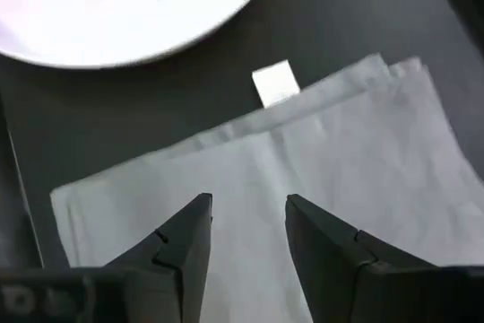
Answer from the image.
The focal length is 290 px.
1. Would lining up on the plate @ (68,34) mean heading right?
no
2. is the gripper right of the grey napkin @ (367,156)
no
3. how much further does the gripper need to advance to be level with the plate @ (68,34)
approx. 12.0 centimeters
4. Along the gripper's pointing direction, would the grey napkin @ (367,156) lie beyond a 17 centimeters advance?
no
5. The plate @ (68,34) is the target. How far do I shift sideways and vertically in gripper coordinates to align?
left by 12.0 centimeters / up by 6.8 centimeters
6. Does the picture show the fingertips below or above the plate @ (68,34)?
below
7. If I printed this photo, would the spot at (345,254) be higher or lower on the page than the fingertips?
lower
